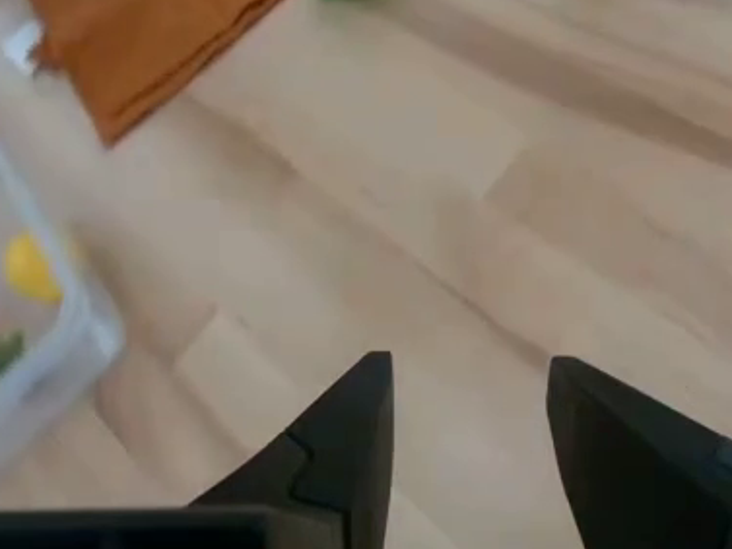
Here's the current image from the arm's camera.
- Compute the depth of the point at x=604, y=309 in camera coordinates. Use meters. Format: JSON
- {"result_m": 0.291}
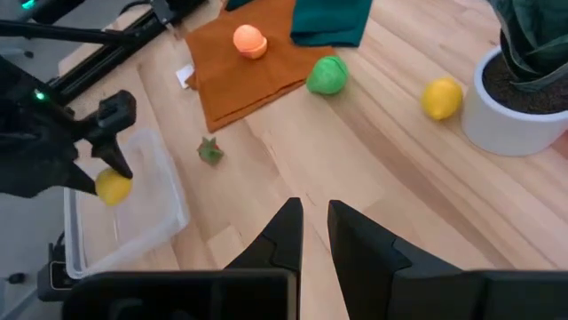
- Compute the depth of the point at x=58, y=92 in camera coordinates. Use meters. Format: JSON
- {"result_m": 0.652}
